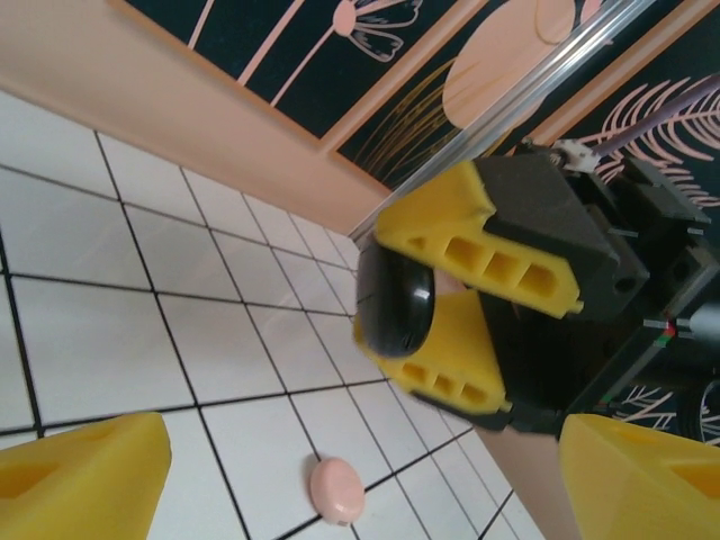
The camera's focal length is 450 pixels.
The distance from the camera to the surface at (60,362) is 252 mm.
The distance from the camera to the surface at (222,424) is 313 mm.
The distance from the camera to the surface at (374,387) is 524 mm.
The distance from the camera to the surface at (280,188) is 683 mm.
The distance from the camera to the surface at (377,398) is 515 mm.
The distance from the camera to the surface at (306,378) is 430 mm.
